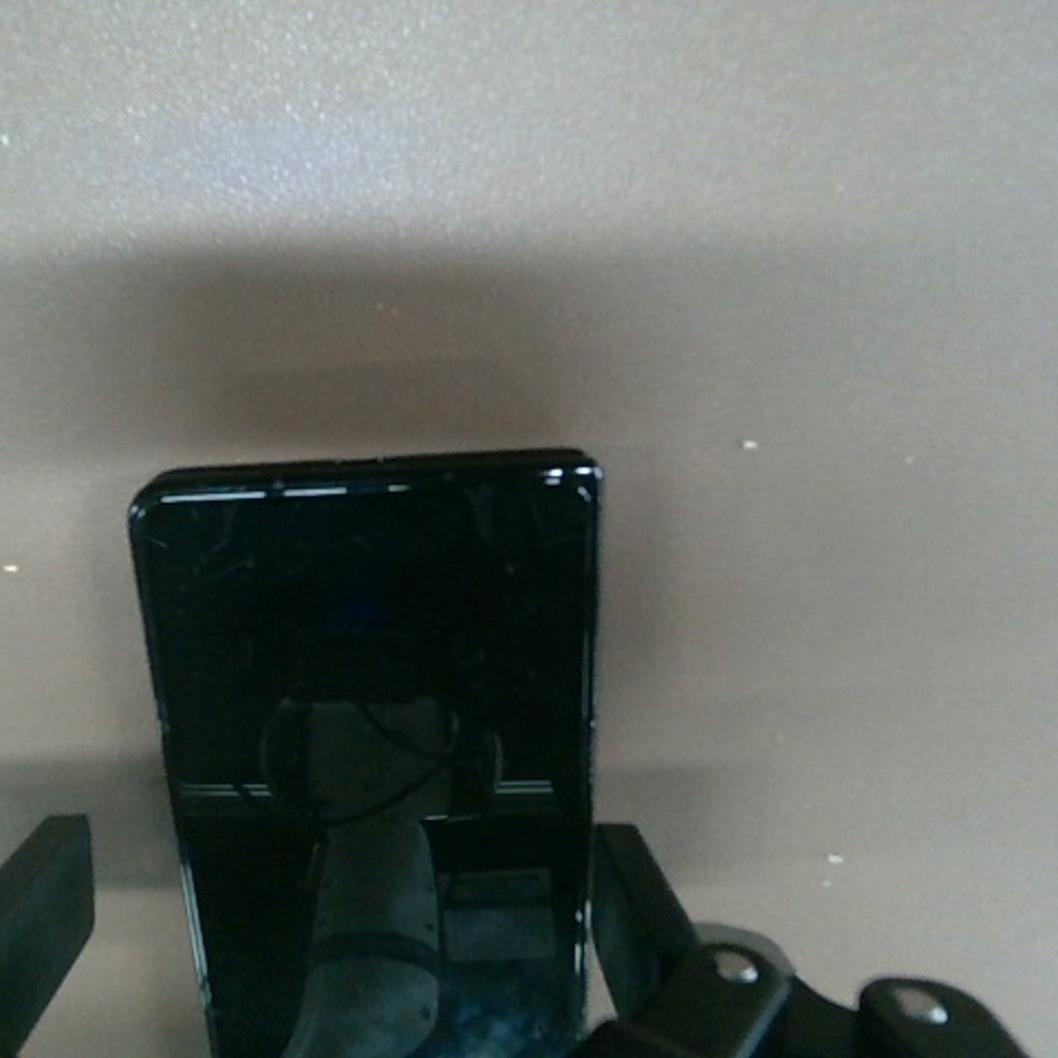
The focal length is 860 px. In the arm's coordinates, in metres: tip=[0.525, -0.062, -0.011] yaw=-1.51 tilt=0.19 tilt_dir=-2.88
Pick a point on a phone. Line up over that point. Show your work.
Phone: at (413, 589)
Going straight down, the gripper lands at: (350, 842)
Error right in the image ≈ 0.012 m
Error up in the image ≈ 0.058 m
Image right, in the arm's axes = (cos(yaw), sin(yaw)) = (cos(-1.51), sin(-1.51)) = (0.061, -0.998)
Image up, in the arm's axes = (-sin(yaw), cos(yaw)) = (0.998, 0.061)
Move = error right * image right + error up * image up = 0.012 * (0.061, -0.998) + 0.058 * (0.998, 0.061) = (0.059, -0.008) m
New position = tip + move = (0.525, -0.062) + (0.059, -0.008) = (0.584, -0.070) m
Length of the move = sqrt(0.059^2 + (-0.008)^2) = 0.060 m
Lined up already (within 0.02 m)? 0.060 >= 0.02, so no
